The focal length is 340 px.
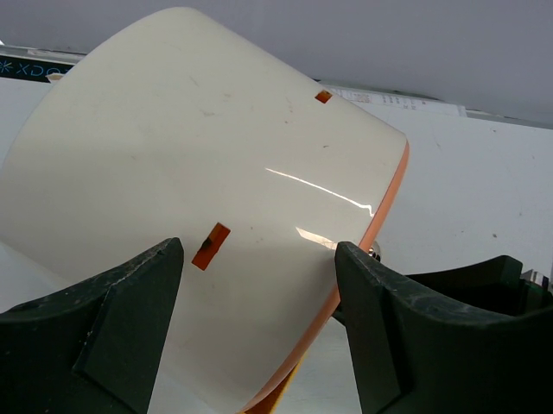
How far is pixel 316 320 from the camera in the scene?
0.151m

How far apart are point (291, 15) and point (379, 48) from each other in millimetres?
146

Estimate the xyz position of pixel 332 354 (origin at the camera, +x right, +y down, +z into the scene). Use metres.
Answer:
(0.070, 0.163, 0.379)

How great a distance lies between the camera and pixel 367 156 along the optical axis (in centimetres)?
17.4

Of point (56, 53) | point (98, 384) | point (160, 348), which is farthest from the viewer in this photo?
point (56, 53)

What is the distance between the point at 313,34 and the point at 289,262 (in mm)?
425

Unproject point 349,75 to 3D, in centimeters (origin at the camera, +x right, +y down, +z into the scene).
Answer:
(12.9, -21.9, 54.8)

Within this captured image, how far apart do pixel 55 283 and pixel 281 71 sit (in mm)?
166

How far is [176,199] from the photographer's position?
6.12 inches

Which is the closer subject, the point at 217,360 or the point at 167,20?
the point at 217,360

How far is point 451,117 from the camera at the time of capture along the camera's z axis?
0.575 meters

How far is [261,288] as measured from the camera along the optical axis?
0.493 ft

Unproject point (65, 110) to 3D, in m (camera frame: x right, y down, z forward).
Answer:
(-0.098, -0.048, 0.161)

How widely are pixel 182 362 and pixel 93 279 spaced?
83 millimetres

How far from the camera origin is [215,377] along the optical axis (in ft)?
0.522

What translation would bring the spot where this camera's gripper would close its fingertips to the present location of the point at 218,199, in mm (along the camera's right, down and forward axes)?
(-18, -22, 6)

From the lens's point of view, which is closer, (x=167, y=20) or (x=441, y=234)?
(x=167, y=20)

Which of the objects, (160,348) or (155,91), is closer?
(160,348)

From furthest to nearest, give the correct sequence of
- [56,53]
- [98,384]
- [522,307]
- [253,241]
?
[56,53]
[522,307]
[253,241]
[98,384]

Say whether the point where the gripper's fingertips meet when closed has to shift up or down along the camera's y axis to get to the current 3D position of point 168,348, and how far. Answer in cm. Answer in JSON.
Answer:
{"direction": "down", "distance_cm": 4.9}

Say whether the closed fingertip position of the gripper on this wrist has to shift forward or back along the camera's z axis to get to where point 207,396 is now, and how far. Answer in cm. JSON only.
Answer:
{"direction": "forward", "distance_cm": 1.9}

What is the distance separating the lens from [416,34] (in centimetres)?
47.8

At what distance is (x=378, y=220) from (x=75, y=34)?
490 millimetres

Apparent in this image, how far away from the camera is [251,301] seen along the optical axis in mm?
151

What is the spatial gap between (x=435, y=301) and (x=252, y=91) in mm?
138

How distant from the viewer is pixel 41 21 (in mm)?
430

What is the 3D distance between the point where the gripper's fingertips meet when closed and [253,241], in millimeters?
5
